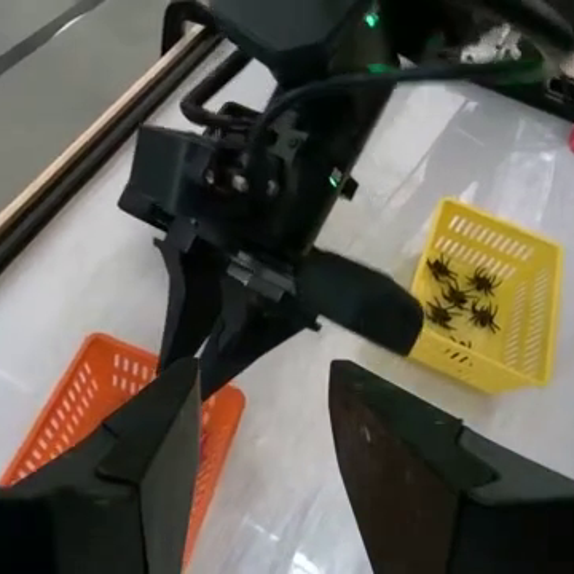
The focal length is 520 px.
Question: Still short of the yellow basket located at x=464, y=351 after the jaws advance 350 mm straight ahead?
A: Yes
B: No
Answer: B

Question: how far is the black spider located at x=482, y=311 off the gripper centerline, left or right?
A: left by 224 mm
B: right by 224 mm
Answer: B

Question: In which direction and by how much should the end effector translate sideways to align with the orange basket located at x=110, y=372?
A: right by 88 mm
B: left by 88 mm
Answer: B

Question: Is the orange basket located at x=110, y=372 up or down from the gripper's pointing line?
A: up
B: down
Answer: B

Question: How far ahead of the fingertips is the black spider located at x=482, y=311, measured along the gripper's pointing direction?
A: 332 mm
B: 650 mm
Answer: A

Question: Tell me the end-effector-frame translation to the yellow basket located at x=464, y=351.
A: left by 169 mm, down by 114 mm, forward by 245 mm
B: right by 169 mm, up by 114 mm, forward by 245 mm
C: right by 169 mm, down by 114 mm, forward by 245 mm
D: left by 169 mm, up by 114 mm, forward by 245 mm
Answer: C

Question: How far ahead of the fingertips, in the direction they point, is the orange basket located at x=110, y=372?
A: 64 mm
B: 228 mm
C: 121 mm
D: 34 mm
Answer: B

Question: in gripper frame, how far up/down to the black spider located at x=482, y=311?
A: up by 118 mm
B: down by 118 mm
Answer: B

